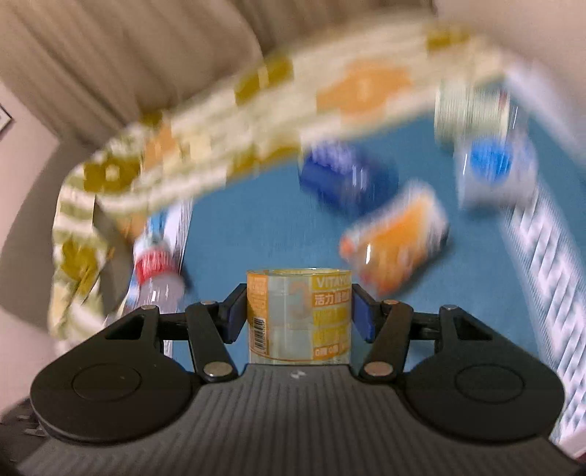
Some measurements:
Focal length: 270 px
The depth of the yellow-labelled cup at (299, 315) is 10.8 centimetres.
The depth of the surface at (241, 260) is 32.4 centimetres.
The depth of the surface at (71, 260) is 83.6 centimetres.
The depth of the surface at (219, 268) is 33.3 centimetres.
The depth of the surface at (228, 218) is 37.4 centimetres.
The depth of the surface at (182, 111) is 112.4 centimetres.
